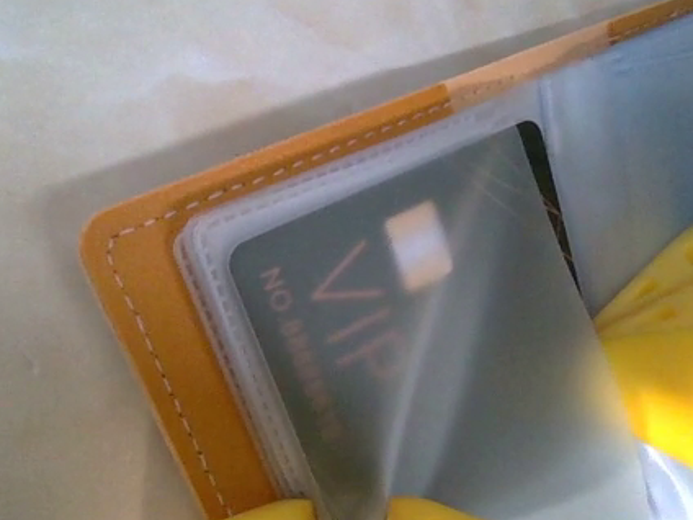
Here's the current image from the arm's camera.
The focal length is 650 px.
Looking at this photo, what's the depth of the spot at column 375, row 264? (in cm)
It's roughly 9.3 cm from the lens.
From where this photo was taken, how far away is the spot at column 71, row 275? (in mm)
82 mm, roughly.
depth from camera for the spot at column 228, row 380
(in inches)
Roughly 3.4 in.
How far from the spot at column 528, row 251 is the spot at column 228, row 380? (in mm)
Roughly 52 mm in a straight line.
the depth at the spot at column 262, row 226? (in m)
Close to 0.086 m.
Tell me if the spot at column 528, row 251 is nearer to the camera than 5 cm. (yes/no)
No.
